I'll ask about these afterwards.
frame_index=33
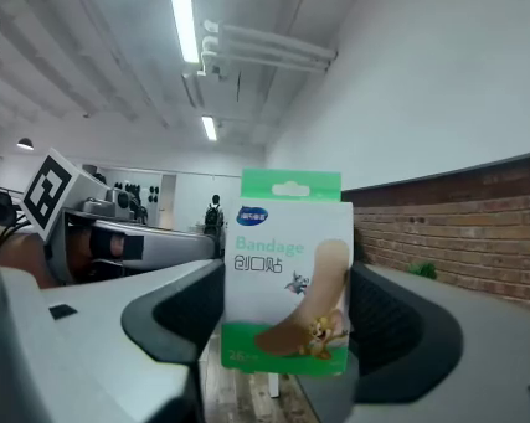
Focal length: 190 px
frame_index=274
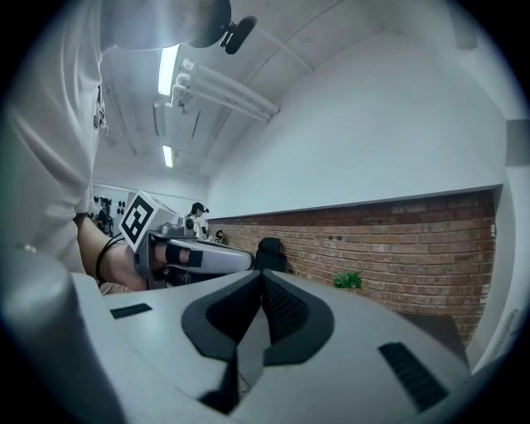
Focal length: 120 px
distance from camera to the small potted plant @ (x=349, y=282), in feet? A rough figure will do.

about 2 feet

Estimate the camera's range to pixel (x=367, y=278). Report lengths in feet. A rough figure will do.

about 2 feet

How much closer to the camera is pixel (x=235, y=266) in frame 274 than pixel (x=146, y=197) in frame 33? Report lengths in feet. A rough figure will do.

16 feet

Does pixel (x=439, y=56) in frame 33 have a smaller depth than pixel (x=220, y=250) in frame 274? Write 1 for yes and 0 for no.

0

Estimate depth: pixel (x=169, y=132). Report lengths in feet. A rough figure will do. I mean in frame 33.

about 15 feet

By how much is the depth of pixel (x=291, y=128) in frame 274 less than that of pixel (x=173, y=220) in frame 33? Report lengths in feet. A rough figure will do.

12 feet

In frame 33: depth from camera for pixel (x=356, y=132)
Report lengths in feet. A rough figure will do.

about 4 feet

